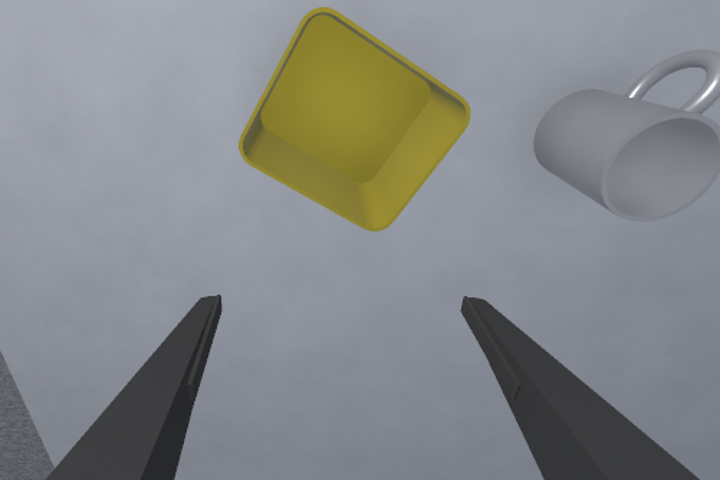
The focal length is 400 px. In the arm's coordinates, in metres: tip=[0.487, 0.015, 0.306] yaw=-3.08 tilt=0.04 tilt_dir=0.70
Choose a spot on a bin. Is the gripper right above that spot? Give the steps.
Bin: pixel (351, 121)
Spot straight below the gripper: (326, 114)
Offset right in the image ~ 0.019 m
Offset up in the image ~ -0.005 m
Image right, in the arm's axes = (cos(yaw), sin(yaw)) = (cos(-3.08), sin(-3.08)) = (-0.998, -0.062)
Image up, in the arm's axes = (-sin(yaw), cos(yaw)) = (0.062, -0.998)
Move = offset right * image right + offset up * image up = 0.019 * (-0.998, -0.062) + (-0.005) * (0.062, -0.998) = (-0.019, 0.004) m
Goal = tip + move = (0.487, 0.015) + (-0.019, 0.004) = (0.468, 0.019) m
Length of the move = sqrt((-0.019)**2 + 0.004**2) = 0.019 m
Lined up (within 0.02 m)? 0.019 < 0.02, so yes
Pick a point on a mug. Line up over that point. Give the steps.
Mug: pixel (653, 155)
Spot straight below the gripper: (326, 114)
Offset right in the image ~ 0.225 m
Offset up in the image ~ -0.018 m
Image right, in the arm's axes = (cos(yaw), sin(yaw)) = (cos(-3.08), sin(-3.08)) = (-0.998, -0.062)
Image up, in the arm's axes = (-sin(yaw), cos(yaw)) = (0.062, -0.998)
Move = offset right * image right + offset up * image up = 0.225 * (-0.998, -0.062) + (-0.018) * (0.062, -0.998) = (-0.226, 0.004) m
Goal = tip + move = (0.487, 0.015) + (-0.226, 0.004) = (0.261, 0.019) m
Length of the move = sqrt((-0.226)**2 + 0.004**2) = 0.226 m
Lined up before moving (within 0.02 m)? 0.226 >= 0.02, so no
